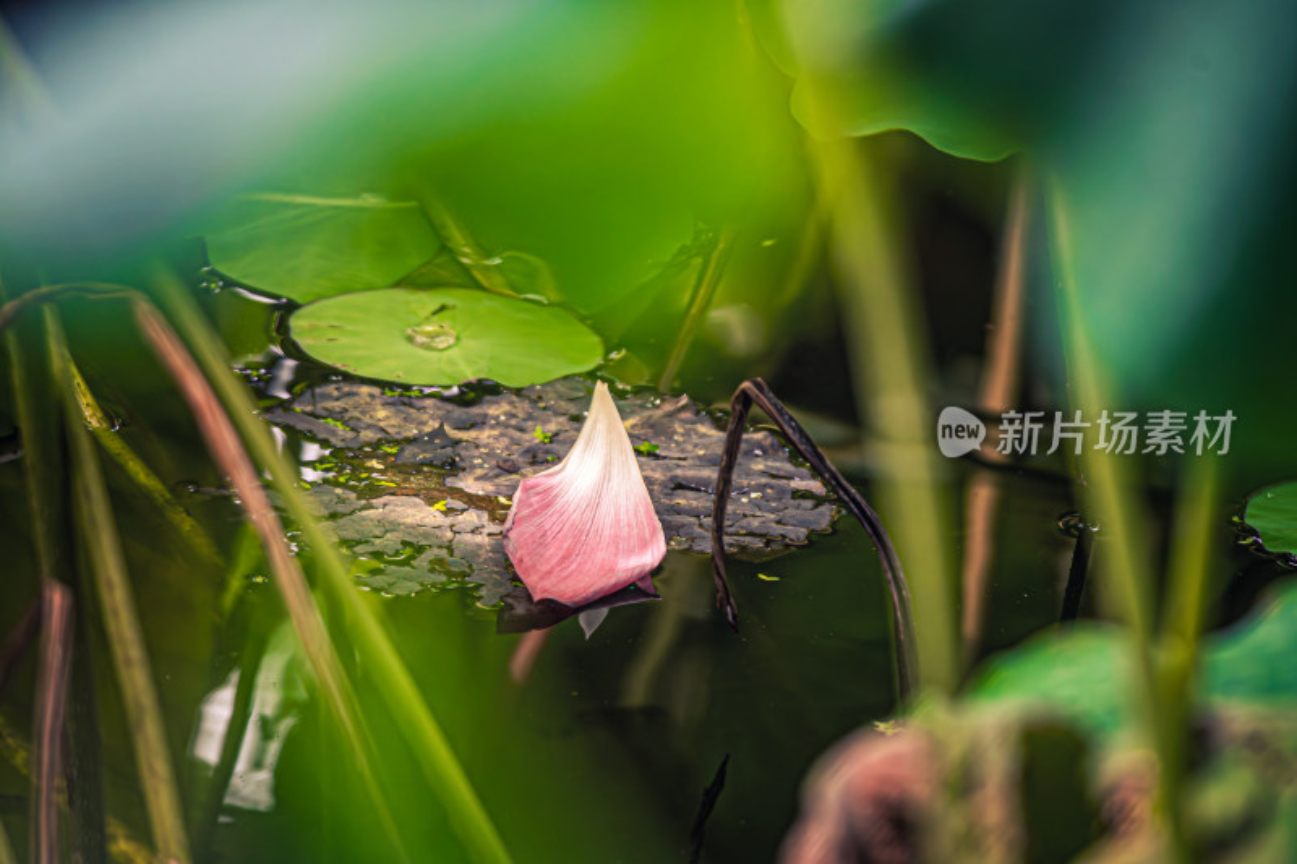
1. For my lab report, what is the width of the fallen flower petal at x=586, y=517? [inches]
2.8 in
2. Sanity check: how long is the fallen flower petal at x=586, y=517 really? [inches]
4.0 in
3. the lotus stem at x=838, y=488 vs the fallen flower petal at x=586, y=517, which is further away
the fallen flower petal
